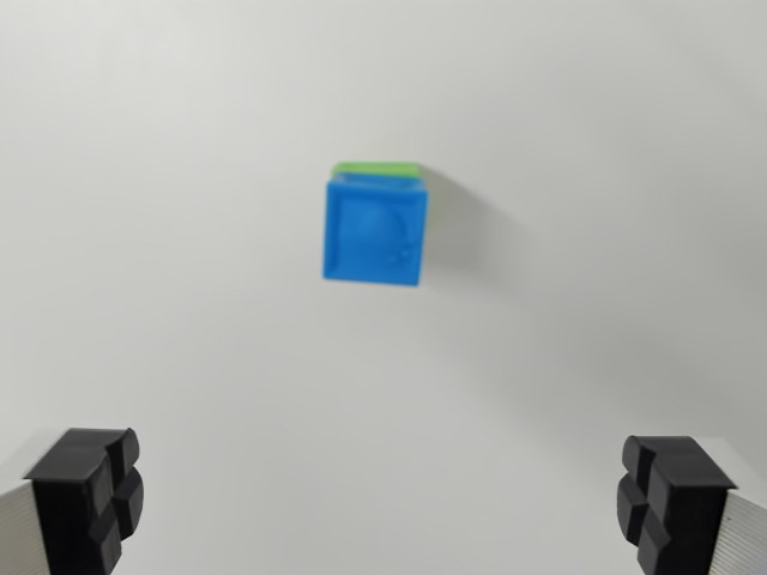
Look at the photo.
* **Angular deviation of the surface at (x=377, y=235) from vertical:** 87 degrees
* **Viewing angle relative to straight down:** 16 degrees
